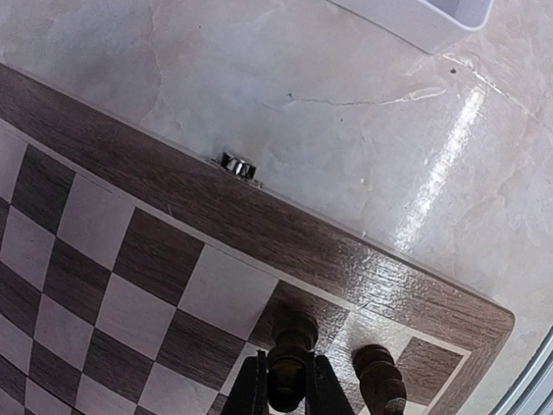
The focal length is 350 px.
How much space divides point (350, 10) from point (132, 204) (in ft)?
0.411

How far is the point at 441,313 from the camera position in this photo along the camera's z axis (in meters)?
0.128

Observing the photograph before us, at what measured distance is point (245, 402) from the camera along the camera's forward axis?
0.228 feet

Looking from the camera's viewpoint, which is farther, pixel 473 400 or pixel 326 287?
pixel 473 400

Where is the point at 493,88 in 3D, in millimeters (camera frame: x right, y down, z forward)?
(106, -57, 139)

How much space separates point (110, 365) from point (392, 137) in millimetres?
163

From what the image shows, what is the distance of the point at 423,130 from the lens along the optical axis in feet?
0.470

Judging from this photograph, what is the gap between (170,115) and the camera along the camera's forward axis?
145mm

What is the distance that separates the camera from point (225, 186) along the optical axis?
124mm

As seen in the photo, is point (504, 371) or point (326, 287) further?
point (504, 371)

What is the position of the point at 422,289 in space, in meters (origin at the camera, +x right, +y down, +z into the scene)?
(0.058, 0.033, 0.127)

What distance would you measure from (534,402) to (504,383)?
43mm

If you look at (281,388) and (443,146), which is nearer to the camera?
(281,388)

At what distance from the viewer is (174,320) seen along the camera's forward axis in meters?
0.131

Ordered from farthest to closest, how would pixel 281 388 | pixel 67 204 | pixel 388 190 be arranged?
pixel 388 190 > pixel 67 204 > pixel 281 388

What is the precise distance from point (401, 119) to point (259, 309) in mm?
100

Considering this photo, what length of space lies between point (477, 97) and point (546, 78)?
52 millimetres

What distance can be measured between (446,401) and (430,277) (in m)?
0.068

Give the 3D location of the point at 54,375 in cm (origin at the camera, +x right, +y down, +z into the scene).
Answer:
(-11.2, 8.5, 13.6)

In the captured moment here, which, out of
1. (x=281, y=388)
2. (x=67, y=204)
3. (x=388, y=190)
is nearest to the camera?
(x=281, y=388)

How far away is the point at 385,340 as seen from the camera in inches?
5.12

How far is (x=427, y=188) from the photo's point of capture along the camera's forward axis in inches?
5.76

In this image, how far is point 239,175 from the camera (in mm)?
132
